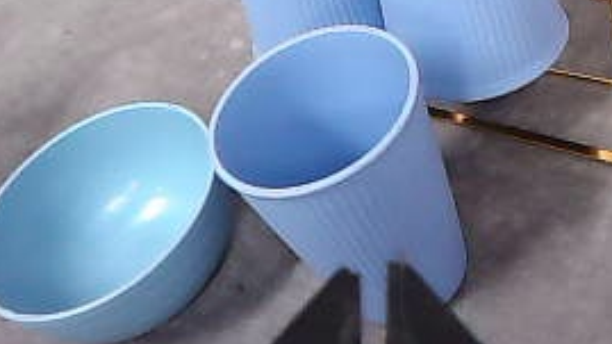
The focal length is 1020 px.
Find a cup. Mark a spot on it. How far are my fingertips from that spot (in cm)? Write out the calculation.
Where the fingertips would meet: at (376, 302), depth ~ 12.3 cm
Cup: at (321, 140), depth ~ 42.8 cm
Forward = object depth - fingertip depth = 42.8 - 12.3 = 30.5 cm
Right of the fingertips ~ -2.1 cm
Down from the fingertips ~ 0.5 cm
Total distance = sqrt(forward**2 + right**2 + down**2) = sqrt(30.5**2 + (-2.1)**2 + 0.5**2) = 30.6 cm
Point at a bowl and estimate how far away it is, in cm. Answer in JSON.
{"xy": [101, 240], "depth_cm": 50.4}
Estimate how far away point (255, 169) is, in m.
0.403
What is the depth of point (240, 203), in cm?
51.2
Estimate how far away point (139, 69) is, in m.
0.624
